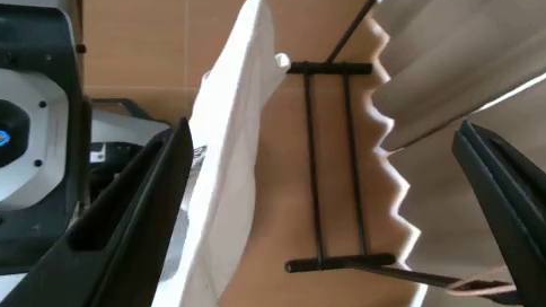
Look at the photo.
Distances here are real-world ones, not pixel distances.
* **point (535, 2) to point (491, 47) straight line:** 145 millimeters
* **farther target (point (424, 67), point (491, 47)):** Point (424, 67)
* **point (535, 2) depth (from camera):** 680 millimeters
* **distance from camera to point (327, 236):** 1264 millimeters
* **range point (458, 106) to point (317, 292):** 751 millimeters
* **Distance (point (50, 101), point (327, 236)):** 1036 millimeters
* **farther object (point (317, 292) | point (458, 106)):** Point (317, 292)
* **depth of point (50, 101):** 381 millimeters
